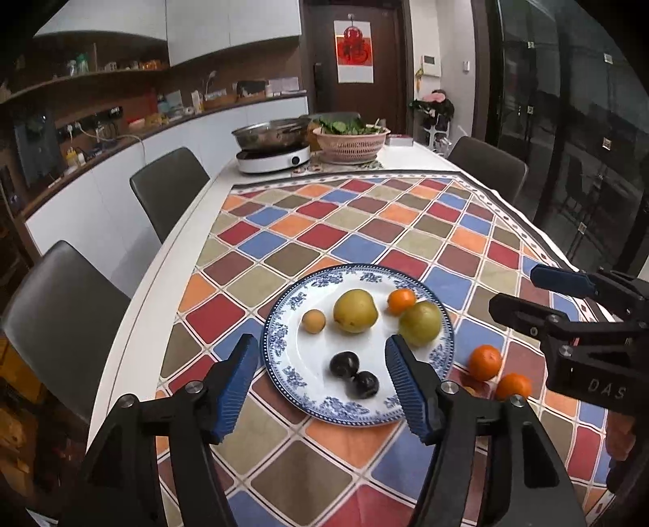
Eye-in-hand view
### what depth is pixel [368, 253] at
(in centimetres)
39.4 cm

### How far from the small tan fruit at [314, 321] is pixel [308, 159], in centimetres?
64.2 cm

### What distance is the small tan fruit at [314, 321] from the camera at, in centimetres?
27.7 cm

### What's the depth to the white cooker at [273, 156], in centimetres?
67.5 cm

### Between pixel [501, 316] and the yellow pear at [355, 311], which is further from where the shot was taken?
the yellow pear at [355, 311]

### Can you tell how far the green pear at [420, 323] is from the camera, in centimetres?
23.7 cm

